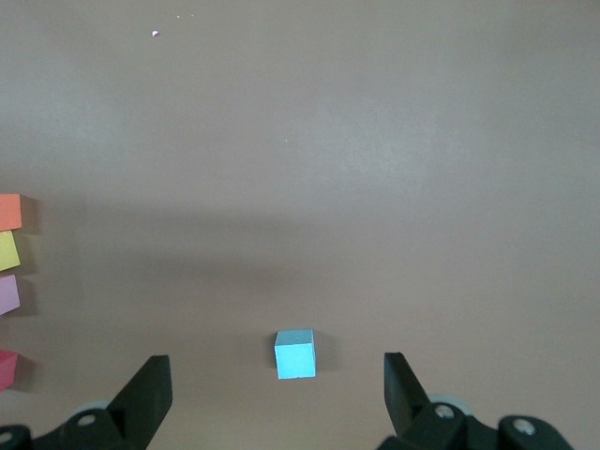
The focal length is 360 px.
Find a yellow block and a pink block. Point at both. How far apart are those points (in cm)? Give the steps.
Yellow block: pixel (9, 257), depth ≈ 62.6 cm
Pink block: pixel (9, 294), depth ≈ 63.7 cm
Difference in the image plane ≈ 6.8 cm
Depth difference = 63.7 - 62.6 = 1.1 cm
Straight-line distance = √(difference in the image plane² + depth difference²) = √(6.8² + 1.1²) = 6.9 cm
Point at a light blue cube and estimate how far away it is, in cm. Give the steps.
Position in the image: (294, 344)
Opposite edges: (293, 330), (296, 377)
Apparent span = √((296 - 293)² + (377 - 330)²) = 47 px
Physical span ≈ 7.5 cm
Depth = focal length × physical span / apparent span = 360 × 7.5 / 47 = 57.4 cm
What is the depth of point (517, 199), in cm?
59.2
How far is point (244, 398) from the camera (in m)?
0.66
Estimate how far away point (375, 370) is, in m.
0.64
